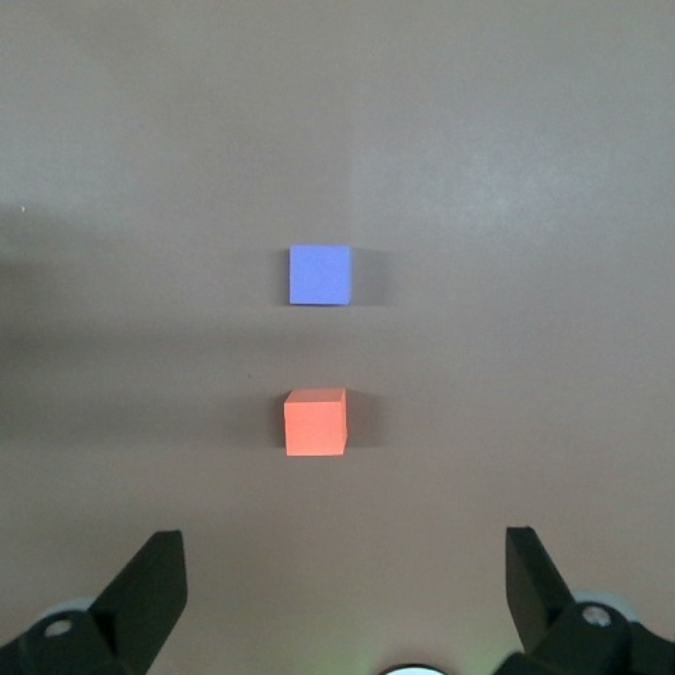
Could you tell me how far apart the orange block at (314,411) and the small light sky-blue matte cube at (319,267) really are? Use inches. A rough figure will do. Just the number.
6

